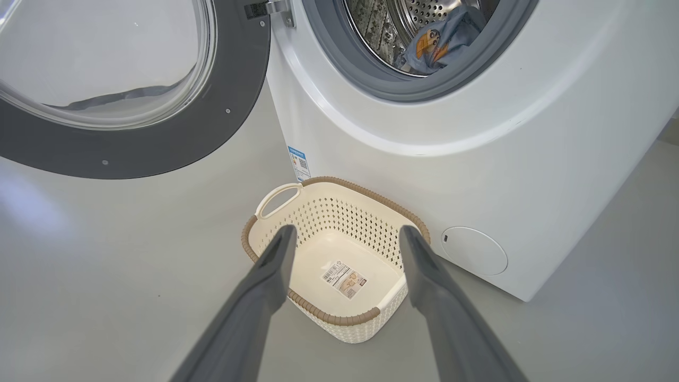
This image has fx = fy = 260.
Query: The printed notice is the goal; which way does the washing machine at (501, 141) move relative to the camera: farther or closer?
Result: farther
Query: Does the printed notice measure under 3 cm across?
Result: nope
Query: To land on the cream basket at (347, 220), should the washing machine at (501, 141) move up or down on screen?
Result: down
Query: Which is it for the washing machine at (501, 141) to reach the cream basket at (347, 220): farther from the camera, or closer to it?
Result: farther
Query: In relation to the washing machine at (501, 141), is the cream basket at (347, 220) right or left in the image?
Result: left
